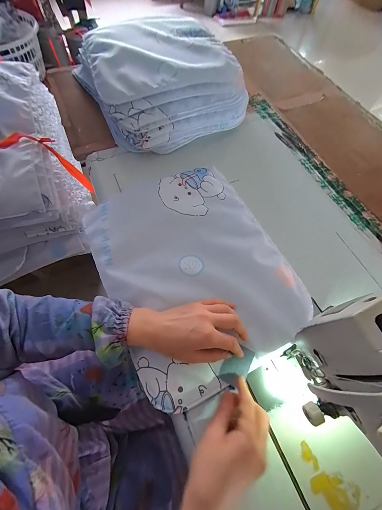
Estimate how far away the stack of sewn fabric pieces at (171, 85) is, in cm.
55.6
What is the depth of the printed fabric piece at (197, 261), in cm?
41.2
